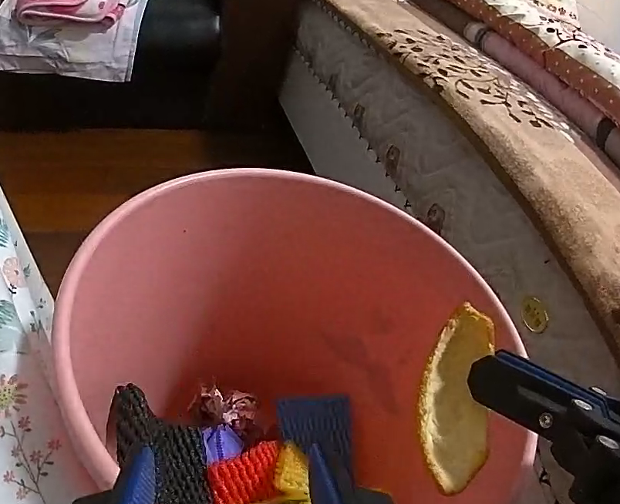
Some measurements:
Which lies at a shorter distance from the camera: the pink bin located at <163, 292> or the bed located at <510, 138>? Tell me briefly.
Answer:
The pink bin, it seems.
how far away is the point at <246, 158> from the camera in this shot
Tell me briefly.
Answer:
It's 1.23 m away.
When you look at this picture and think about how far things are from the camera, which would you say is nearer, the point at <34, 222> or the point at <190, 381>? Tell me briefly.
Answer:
I'd say the point at <190, 381>.
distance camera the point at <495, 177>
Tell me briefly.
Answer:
It's 0.56 m away.
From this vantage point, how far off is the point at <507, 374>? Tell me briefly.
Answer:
I'd say 0.16 m.
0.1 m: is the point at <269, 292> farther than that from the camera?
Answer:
Yes.
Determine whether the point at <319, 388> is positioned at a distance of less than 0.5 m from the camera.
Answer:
Yes.
